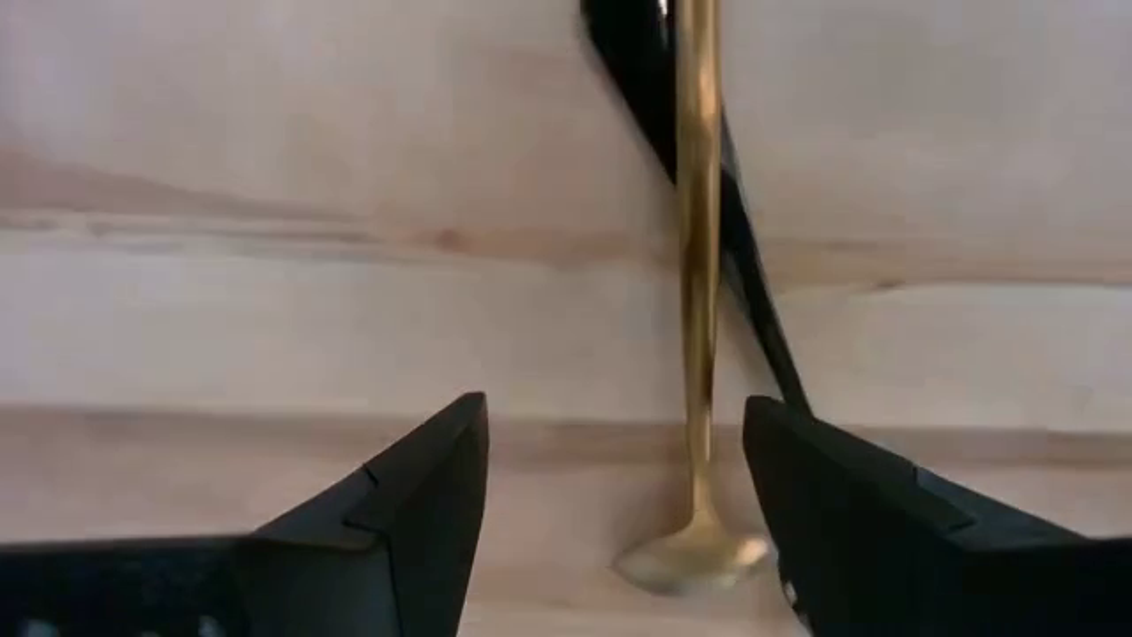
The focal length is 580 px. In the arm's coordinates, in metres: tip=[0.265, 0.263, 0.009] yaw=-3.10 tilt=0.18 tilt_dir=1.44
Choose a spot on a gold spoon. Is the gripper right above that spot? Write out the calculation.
Gold spoon: pixel (697, 319)
Going straight down, the gripper lands at: (628, 367)
Error right in the picture ≈ 0.013 m
Error up in the picture ≈ 0.012 m
Picture right, in the arm's axes = (cos(yaw), sin(yaw)) = (cos(-3.10), sin(-3.10)) = (-0.999, -0.042)
Picture up, in the arm's axes = (-sin(yaw), cos(yaw)) = (0.042, -0.999)
Move = error right × picture right + error up × picture up = 0.013 × (-0.999, -0.042) + 0.012 × (0.042, -0.999) = (-0.012, -0.013) m
Target = tip + move = (0.265, 0.263) + (-0.012, -0.013) = (0.253, 0.250) m
Distance to move = √((-0.012)² + (-0.013)²) = 0.018 m
Lined up (within 0.02 m)? 0.018 < 0.02, so yes
